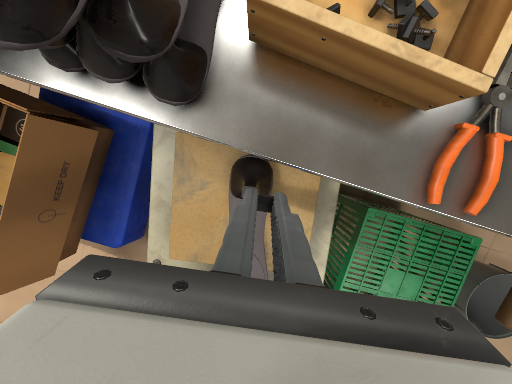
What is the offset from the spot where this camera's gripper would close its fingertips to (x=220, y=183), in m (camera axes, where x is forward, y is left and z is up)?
(0.070, 0.052, 0.020)

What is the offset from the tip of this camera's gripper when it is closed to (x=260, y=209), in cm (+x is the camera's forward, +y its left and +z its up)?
(-0.8, 0.4, -0.6)

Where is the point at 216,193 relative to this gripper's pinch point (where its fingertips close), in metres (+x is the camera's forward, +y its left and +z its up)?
(0.071, 0.058, 0.008)

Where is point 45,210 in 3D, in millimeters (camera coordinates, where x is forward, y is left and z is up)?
(608, 577, -51)

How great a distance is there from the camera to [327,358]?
5.3cm

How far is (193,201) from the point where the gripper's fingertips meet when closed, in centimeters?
11.4

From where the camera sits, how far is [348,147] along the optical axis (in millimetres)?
208

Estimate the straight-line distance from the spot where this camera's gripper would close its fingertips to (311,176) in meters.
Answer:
0.096

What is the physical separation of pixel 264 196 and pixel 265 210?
1.3 cm

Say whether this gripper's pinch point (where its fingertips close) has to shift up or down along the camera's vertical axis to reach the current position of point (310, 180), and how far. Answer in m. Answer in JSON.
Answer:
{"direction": "up", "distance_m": 0.024}

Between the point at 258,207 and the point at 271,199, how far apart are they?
14 mm

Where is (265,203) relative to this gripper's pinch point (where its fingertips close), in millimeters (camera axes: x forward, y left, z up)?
(-10, -1, -1)

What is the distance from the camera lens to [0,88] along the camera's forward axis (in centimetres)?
58.3

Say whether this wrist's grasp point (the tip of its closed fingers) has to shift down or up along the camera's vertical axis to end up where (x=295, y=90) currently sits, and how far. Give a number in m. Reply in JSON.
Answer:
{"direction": "up", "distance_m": 0.102}

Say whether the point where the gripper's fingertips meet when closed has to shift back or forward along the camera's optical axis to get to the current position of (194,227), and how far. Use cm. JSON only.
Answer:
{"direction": "forward", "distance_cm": 7.8}

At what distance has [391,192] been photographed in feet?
0.700

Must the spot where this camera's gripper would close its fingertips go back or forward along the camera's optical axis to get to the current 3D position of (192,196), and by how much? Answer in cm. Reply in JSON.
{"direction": "forward", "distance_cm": 7.2}

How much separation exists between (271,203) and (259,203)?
0.011m

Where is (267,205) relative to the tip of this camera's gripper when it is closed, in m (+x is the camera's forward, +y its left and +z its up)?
(-0.010, -0.002, -0.002)

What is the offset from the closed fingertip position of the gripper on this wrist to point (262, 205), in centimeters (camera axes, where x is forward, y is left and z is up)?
(-1.0, 0.2, -0.2)
